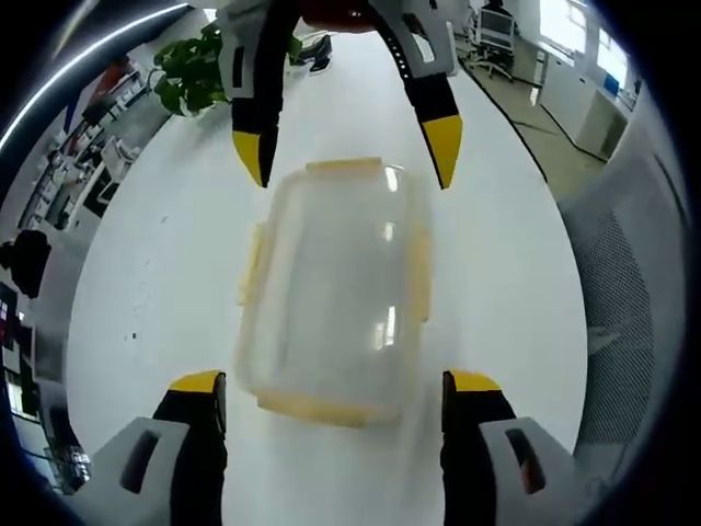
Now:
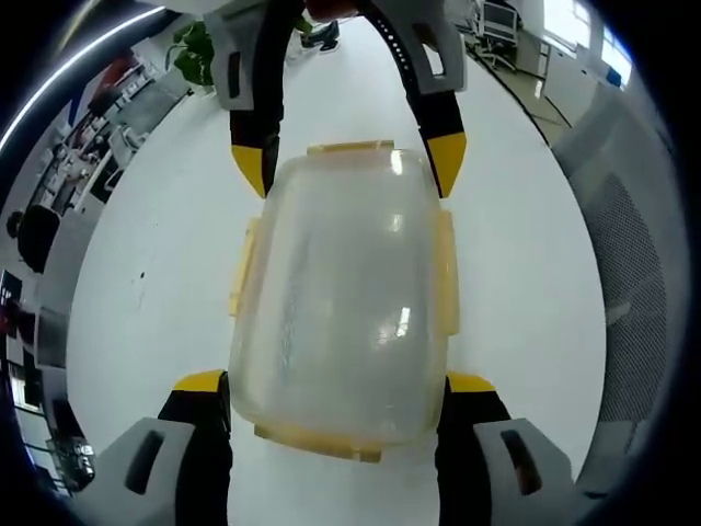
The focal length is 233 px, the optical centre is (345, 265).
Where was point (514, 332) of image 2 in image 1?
hidden
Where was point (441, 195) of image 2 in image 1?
moved
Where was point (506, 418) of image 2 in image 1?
on the gripper
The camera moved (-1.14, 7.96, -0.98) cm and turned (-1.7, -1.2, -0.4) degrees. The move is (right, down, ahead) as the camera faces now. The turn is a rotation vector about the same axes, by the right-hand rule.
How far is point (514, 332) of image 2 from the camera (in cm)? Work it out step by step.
Same point in image 1: hidden, so can't triangulate
Estimated depth ≈ 14.2 cm
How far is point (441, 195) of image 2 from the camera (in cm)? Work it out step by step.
Same point in image 1: it moved, so can't triangulate
Estimated depth ≈ 12.6 cm
